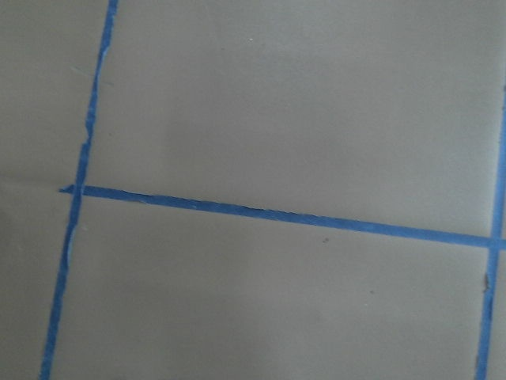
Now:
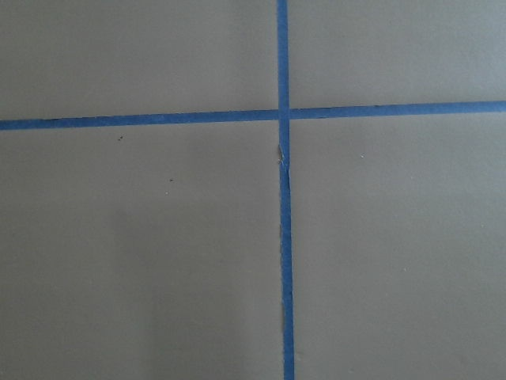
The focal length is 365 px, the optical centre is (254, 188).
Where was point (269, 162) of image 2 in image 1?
[474, 290]
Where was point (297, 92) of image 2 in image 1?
out of view
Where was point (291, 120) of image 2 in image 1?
[501, 251]
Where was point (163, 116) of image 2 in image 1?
[373, 225]
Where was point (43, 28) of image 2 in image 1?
[261, 114]
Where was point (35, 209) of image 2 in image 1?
[225, 299]
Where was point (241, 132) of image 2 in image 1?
[450, 255]
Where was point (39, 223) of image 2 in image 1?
[227, 315]
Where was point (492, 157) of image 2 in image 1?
out of view
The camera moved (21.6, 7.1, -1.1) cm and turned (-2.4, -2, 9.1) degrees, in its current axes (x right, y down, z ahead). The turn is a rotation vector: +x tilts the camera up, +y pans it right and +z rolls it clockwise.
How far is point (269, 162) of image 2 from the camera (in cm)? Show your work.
Same point in image 1: (474, 290)
Lens distortion: small
Without the rotation = (474, 290) rotated by (2.4, 2, -9.1) degrees = (502, 238)
Parallax in x = 502 - 269 = 233 px
Pixels from centre = 502 - 254 = 248 px
Depth = (focal length * move right - pixels from centre * move ahead) / parallax = (365 * 21.6 - 248 * (-1.1)) / 233 = (7884 - (-272.8)) / 233 = 8156.8 / 233 = 35.0 cm
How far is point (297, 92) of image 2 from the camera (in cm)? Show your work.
Same point in image 1: out of view, so can't triangulate
Estimated depth: about 34.9 cm
